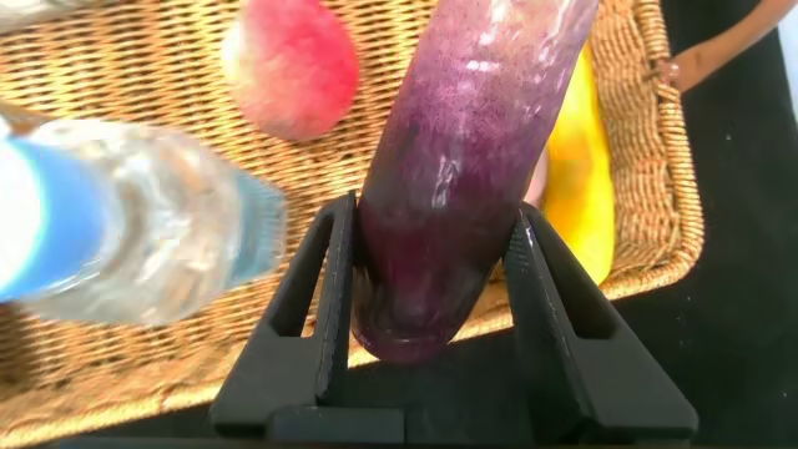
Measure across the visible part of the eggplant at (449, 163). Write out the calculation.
Physical size ≈ 3.9 cm
Opposite edges: (382, 137), (524, 193)
Size in pixels = √((524 − 382)² + (193 − 137)²) = 153 px
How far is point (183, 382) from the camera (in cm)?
19.6
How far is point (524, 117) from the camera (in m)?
0.090
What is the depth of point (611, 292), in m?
0.194
